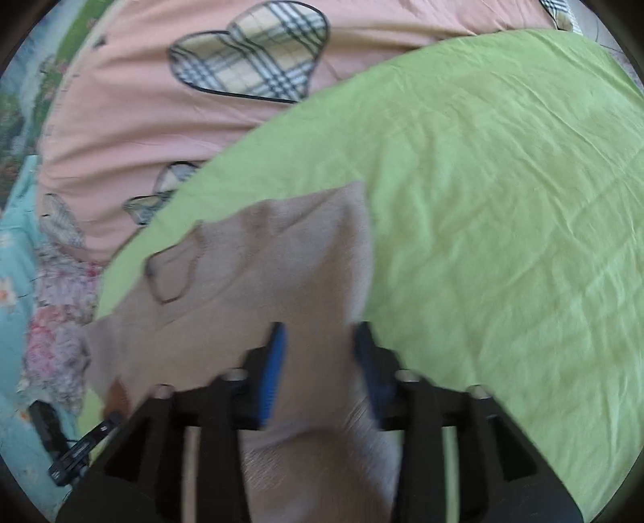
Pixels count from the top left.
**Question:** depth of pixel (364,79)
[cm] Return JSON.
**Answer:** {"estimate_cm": 24.0}

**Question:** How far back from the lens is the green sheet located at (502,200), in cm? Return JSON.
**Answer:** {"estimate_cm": 13.0}

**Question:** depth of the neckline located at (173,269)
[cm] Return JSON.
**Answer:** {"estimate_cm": 28.7}

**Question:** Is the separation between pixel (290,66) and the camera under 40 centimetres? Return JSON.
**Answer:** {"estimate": true}

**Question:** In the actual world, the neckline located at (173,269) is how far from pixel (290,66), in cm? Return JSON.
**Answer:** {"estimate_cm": 30.6}

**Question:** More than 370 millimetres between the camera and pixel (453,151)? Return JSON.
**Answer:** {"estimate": false}

